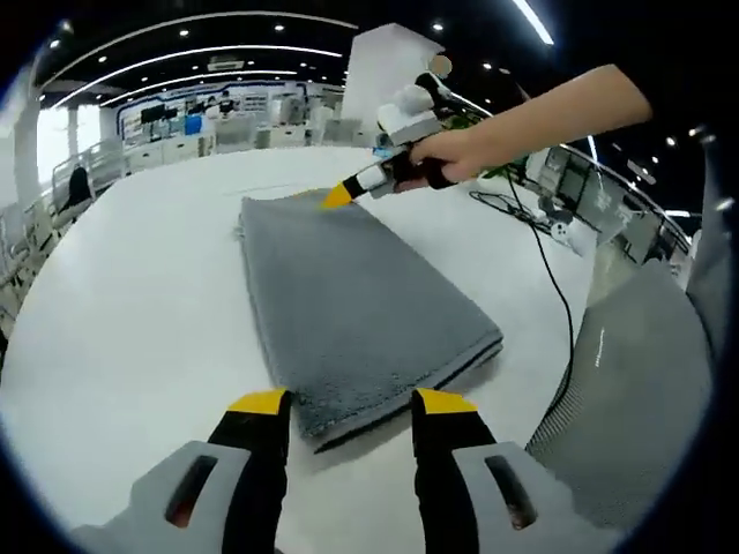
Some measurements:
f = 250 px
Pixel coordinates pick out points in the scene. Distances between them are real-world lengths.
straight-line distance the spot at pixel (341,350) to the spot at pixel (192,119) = 365.4 cm
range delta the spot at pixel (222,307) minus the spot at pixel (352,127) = -243.3 cm
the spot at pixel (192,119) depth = 209.5 cm
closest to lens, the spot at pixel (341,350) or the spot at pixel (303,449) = The spot at pixel (303,449)
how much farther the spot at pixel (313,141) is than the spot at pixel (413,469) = 244.4 cm
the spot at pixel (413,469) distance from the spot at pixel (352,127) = 323.9 cm
